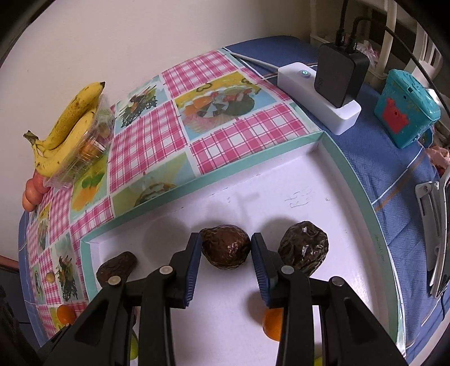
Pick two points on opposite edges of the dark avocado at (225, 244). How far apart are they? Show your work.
Real span ≈ 3.4 cm
Opposite edges: (223, 224), (229, 269)
Span in pixels = √((229 - 223)² + (269 - 224)²) = 45 px
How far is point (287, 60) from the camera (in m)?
0.224
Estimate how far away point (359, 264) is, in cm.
11.0
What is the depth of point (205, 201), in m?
0.162
